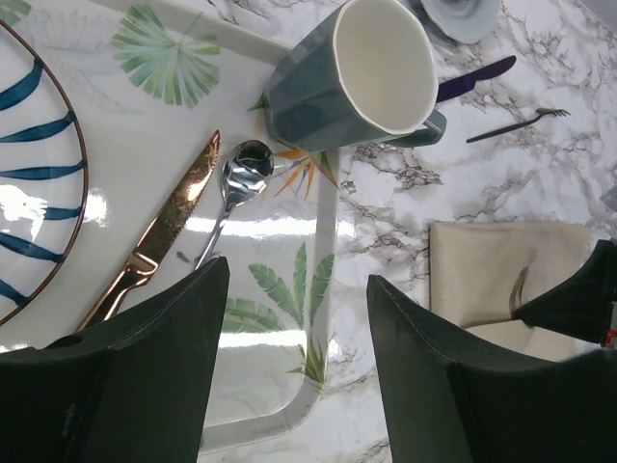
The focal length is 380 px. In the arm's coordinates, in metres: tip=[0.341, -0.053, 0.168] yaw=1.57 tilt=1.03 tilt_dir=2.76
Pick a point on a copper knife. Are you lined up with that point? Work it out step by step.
Copper knife: pixel (164, 227)
Where the gripper would land, going straight down: (196, 269)
Error right in the picture ≈ -0.024 m
Error up in the picture ≈ 0.029 m
Picture right, in the arm's axes = (cos(yaw), sin(yaw)) = (cos(1.57), sin(1.57)) = (0.001, 1.000)
Picture up, in the arm's axes = (-sin(yaw), cos(yaw)) = (-1.000, 0.001)
Move = error right × picture right + error up × picture up = -0.024 × (0.001, 1.000) + 0.029 × (-1.000, 0.001) = (-0.029, -0.024) m
New position = tip + move = (0.341, -0.053) + (-0.029, -0.024) = (0.312, -0.077) m
Distance to move = √((-0.029)² + (-0.024)²) = 0.038 m
Lined up (within 0.02 m)? 0.038 ≥ 0.02, so no
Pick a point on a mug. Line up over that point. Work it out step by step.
Mug: pixel (371, 72)
Where the gripper would land, going straight down: (196, 269)
Error right in the picture ≈ 0.086 m
Error up in the picture ≈ 0.128 m
Picture right, in the arm's axes = (cos(yaw), sin(yaw)) = (cos(1.57), sin(1.57)) = (0.001, 1.000)
Picture up, in the arm's axes = (-sin(yaw), cos(yaw)) = (-1.000, 0.001)
Move = error right × picture right + error up × picture up = 0.086 × (0.001, 1.000) + 0.128 × (-1.000, 0.001) = (-0.128, 0.086) m
New position = tip + move = (0.341, -0.053) + (-0.128, 0.086) = (0.213, 0.033) m
Distance to move = √((-0.128)² + 0.086²) = 0.154 m
Lined up before moving (within 0.02 m)? 0.154 ≥ 0.02, so no
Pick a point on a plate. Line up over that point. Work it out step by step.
Plate: pixel (29, 174)
Where the gripper would land, going straight down: (196, 269)
Error right in the picture ≈ -0.099 m
Error up in the picture ≈ 0.056 m
Picture right, in the arm's axes = (cos(yaw), sin(yaw)) = (cos(1.57), sin(1.57)) = (0.001, 1.000)
Picture up, in the arm's axes = (-sin(yaw), cos(yaw)) = (-1.000, 0.001)
Move = error right × picture right + error up × picture up = -0.099 × (0.001, 1.000) + 0.056 × (-1.000, 0.001) = (-0.056, -0.099) m
New position = tip + move = (0.341, -0.053) + (-0.056, -0.099) = (0.285, -0.152) m
Distance to move = √((-0.056)² + (-0.099)²) = 0.114 m
Lined up before moving (within 0.02 m)? 0.114 ≥ 0.02, so no
